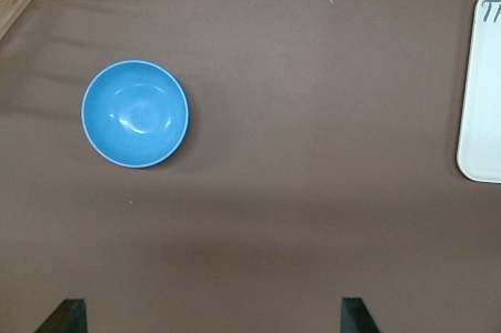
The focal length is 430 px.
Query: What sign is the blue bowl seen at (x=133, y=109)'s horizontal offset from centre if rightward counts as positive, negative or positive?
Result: negative
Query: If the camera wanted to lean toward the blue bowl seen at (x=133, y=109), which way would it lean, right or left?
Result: left
